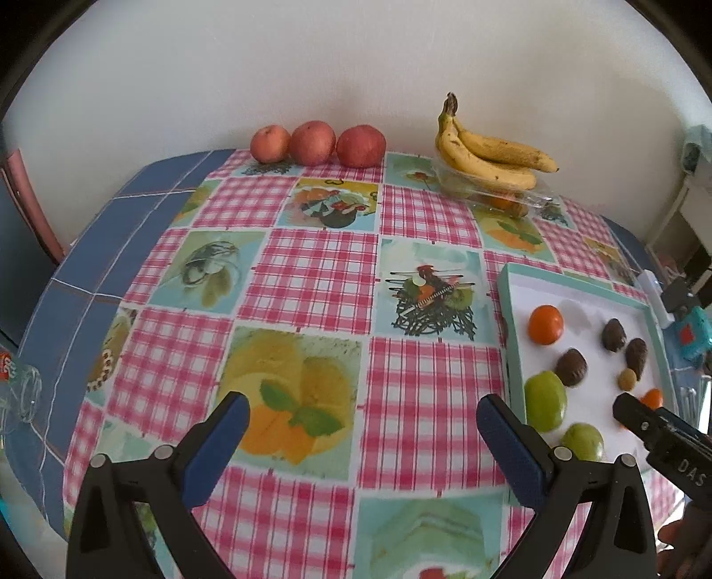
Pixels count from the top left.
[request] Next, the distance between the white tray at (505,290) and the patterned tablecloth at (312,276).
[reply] I'd say 193 mm.
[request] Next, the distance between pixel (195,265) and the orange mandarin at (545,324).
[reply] I'd say 371 mm.
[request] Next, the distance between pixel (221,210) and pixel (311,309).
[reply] I'd say 211 mm.
